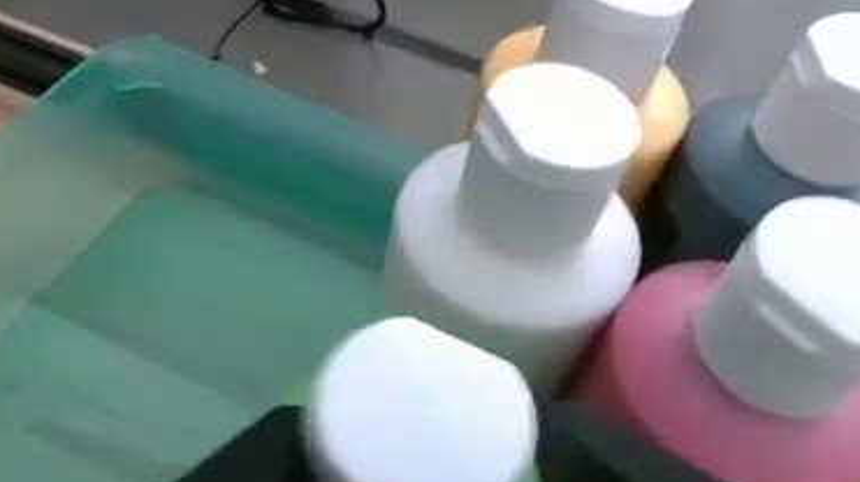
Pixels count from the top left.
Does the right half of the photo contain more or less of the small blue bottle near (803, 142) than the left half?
more

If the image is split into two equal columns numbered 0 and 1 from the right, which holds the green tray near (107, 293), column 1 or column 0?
column 1

